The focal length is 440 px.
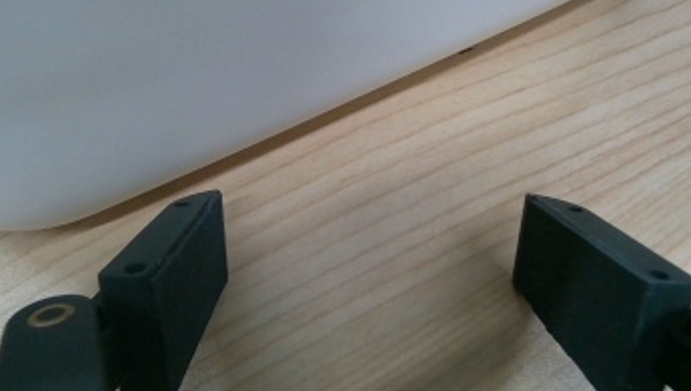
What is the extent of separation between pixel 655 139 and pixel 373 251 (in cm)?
9.0

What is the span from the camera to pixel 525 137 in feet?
0.416

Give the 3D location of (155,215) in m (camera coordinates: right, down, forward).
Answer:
(-0.049, 0.005, 0.109)

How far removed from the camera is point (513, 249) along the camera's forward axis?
11.0 centimetres

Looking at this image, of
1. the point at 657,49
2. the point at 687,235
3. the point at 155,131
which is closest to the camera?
the point at 155,131

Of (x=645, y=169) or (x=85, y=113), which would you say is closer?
(x=85, y=113)

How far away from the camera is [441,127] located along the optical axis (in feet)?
0.418

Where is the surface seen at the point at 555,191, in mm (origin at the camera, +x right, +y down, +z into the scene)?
(56, -1, 118)

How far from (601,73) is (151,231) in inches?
5.51

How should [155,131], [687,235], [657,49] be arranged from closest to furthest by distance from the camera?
[155,131]
[687,235]
[657,49]

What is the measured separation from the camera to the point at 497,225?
0.370 ft

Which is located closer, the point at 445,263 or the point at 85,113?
the point at 85,113

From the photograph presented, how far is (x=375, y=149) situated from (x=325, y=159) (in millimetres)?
15

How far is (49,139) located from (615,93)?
15.2 centimetres

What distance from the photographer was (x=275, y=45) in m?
0.091

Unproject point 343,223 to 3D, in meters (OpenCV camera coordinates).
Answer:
(-0.001, 0.007, 0.111)

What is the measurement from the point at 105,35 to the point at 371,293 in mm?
76

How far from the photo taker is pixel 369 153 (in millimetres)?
122

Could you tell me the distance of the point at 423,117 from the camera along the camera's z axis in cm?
12.9

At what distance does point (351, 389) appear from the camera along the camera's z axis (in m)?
0.093

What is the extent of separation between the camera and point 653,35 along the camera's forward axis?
0.491 ft

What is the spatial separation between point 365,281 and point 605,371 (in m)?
0.053

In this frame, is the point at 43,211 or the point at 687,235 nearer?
the point at 43,211
